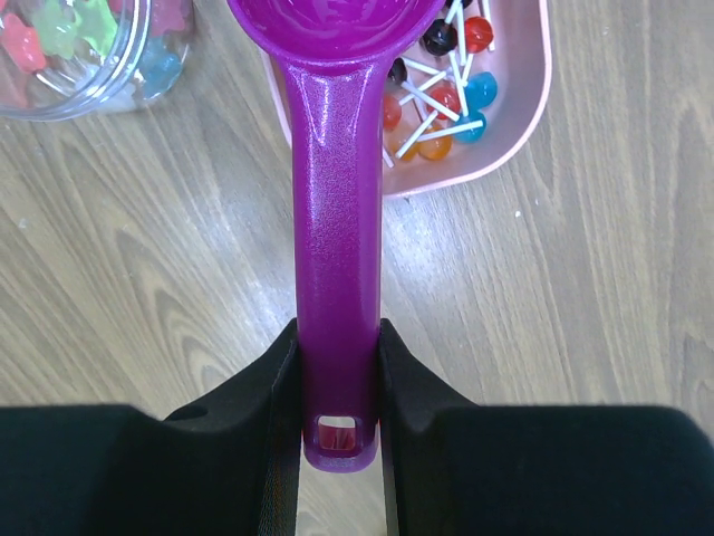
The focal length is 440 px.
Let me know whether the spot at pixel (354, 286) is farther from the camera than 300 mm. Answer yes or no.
no
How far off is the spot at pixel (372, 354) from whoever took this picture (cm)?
About 12.2 cm.
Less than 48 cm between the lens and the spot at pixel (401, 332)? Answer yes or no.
yes
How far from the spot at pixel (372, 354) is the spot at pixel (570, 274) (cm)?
~16.5 cm
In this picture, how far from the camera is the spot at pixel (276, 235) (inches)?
That's 8.7 in.
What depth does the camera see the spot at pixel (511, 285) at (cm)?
Maybe 24.1 cm.
